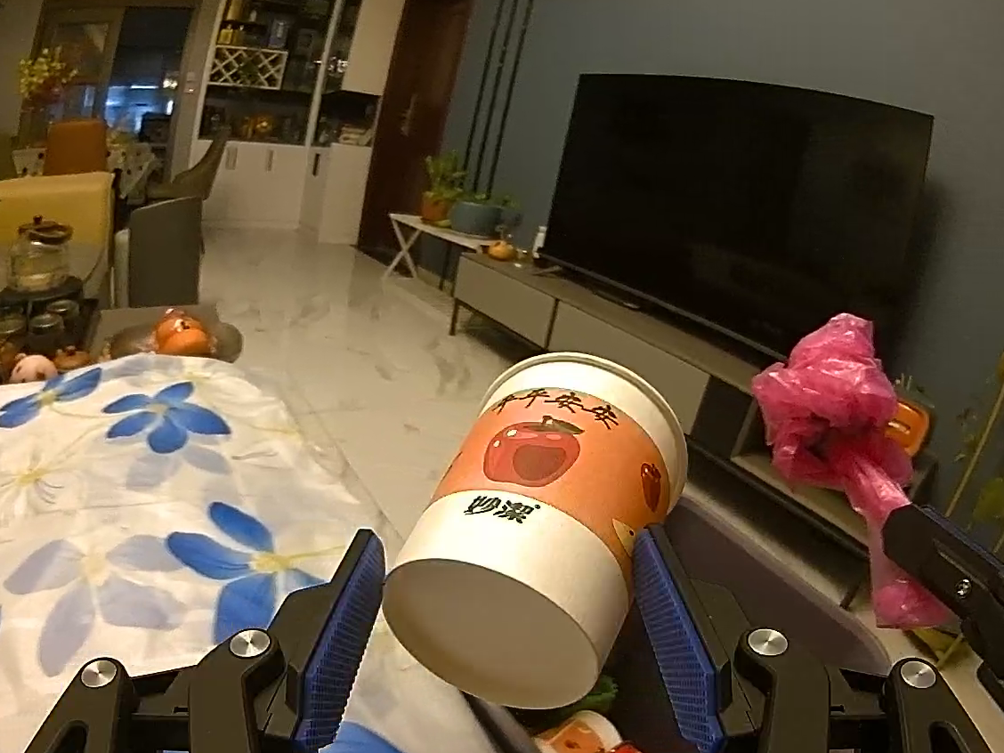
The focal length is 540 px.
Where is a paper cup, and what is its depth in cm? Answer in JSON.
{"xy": [542, 514], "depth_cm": 10.8}
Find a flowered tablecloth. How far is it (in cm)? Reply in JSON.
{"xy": [70, 514], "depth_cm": 20.8}
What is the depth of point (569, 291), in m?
1.942
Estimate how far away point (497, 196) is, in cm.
270.8
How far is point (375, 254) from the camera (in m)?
3.795
